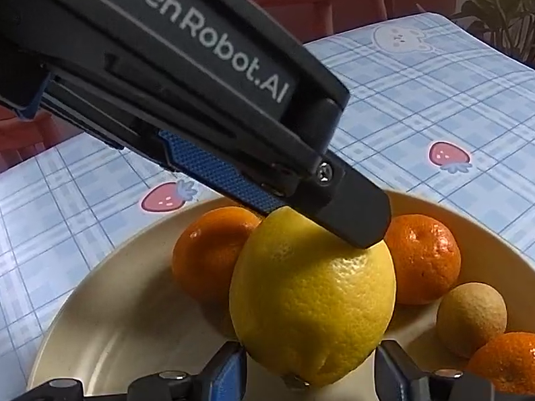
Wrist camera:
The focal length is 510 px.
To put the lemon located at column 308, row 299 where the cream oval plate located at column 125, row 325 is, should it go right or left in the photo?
left
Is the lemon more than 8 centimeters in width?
Nope
